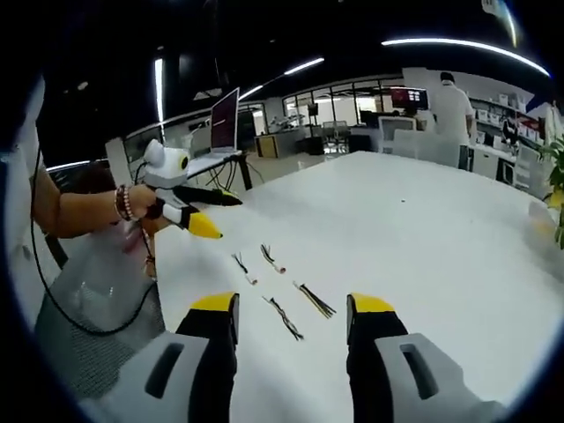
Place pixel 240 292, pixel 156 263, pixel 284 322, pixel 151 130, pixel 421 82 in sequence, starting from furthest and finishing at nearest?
pixel 151 130 > pixel 421 82 > pixel 156 263 > pixel 240 292 > pixel 284 322

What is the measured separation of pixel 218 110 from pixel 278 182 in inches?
17.84

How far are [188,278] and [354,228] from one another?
13.90 inches

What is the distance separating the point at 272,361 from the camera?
165mm

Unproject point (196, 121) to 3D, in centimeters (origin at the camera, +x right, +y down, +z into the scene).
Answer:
(-303.3, -306.0, 499.4)

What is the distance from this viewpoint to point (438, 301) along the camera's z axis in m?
0.177

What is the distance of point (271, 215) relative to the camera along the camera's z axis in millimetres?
487

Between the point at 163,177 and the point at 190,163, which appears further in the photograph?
the point at 190,163

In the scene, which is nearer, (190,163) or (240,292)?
(240,292)

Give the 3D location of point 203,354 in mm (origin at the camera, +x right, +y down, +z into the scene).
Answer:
(-32, 53, 50)

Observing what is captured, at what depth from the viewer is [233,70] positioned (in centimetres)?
352.6

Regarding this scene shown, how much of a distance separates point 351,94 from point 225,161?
19.038ft

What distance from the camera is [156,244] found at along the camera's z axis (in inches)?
17.35

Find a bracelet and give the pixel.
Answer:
[121,203]

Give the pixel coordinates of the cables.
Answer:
(240, 264)

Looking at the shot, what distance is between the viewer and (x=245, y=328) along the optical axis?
0.210 metres

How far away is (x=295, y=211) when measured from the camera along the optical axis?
0.489 metres

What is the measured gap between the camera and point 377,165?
2.529 feet

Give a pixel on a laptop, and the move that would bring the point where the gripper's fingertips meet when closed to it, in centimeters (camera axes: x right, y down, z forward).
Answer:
[223,121], offset (-28.4, -44.5, 54.5)

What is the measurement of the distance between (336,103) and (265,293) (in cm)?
622.8
